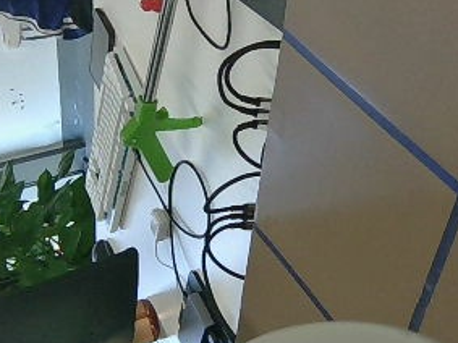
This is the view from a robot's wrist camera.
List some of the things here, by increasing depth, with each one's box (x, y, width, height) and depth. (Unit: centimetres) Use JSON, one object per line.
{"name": "green plastic part", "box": [121, 100, 81, 83], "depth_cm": 100.6}
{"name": "white keyboard", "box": [86, 52, 50, 173], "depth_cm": 137.8}

